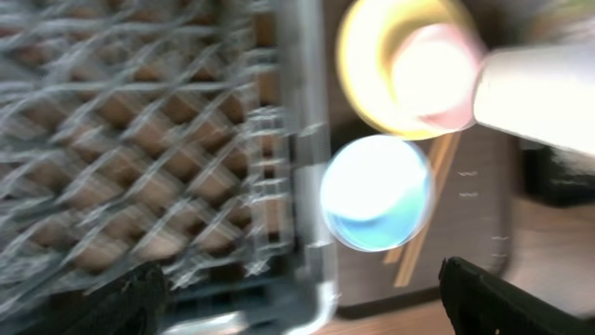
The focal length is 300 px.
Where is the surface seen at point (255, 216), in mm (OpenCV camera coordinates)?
(-47, 51, 320)

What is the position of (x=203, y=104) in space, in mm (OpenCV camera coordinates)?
(-96, -63, 302)

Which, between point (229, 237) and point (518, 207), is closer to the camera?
point (229, 237)

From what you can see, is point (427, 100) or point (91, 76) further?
point (427, 100)

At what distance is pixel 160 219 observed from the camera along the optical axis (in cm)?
29.6

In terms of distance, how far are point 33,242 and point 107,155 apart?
9.4 cm

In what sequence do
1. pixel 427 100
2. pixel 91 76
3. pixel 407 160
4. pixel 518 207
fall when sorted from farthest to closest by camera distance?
pixel 518 207
pixel 427 100
pixel 407 160
pixel 91 76

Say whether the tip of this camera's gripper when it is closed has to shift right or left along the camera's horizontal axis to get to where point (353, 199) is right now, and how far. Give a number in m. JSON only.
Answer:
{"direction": "right", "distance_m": 0.064}

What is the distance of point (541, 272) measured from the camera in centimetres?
46.2

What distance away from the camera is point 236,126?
1.030 feet

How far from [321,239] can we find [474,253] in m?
0.290

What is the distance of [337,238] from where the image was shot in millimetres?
353

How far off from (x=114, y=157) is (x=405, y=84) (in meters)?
0.331

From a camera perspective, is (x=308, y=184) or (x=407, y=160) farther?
(x=407, y=160)

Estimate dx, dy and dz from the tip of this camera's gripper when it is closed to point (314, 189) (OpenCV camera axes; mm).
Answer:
(13, -16, 147)

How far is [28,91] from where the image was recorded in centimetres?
25.6

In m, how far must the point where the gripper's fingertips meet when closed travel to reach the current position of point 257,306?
0.207

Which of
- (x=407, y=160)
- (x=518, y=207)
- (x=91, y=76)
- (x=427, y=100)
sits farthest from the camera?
(x=518, y=207)

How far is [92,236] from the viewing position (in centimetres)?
27.8

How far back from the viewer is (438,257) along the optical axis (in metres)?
0.398

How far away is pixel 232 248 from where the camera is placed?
316 millimetres

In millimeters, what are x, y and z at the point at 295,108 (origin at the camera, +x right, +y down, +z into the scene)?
(-4, -53, 273)

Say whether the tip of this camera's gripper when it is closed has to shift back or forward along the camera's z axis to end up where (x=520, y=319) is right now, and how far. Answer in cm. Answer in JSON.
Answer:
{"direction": "back", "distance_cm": 3.2}

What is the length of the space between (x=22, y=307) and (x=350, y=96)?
0.370 metres

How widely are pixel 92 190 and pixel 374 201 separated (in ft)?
0.954

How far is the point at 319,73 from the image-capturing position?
1.123ft
